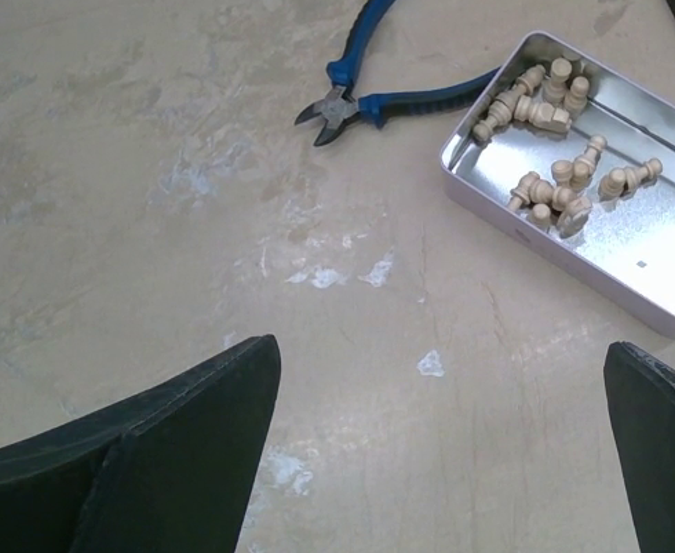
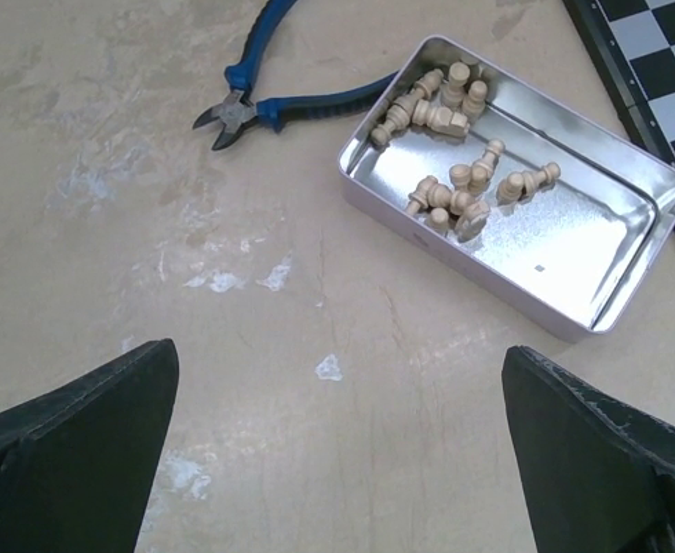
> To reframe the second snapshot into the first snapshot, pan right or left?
Left.
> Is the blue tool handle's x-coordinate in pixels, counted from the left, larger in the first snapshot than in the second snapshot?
Yes.
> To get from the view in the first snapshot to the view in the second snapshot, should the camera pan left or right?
Right.
